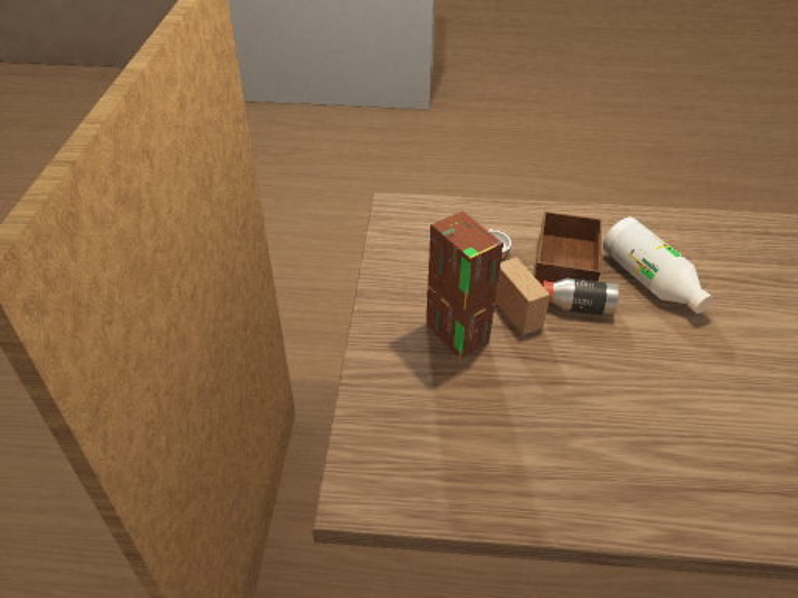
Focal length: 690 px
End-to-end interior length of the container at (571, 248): 5 inches
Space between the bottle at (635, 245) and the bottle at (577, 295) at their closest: 2 inches
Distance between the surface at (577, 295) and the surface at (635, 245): 5 inches
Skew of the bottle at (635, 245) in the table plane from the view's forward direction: 29°
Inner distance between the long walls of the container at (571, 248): 3 inches
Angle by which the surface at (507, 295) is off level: 90°
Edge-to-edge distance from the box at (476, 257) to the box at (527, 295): 2 inches
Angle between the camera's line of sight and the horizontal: 44°
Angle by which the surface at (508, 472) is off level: 0°
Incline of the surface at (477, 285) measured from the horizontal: 90°
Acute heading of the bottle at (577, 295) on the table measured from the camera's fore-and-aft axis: 81°
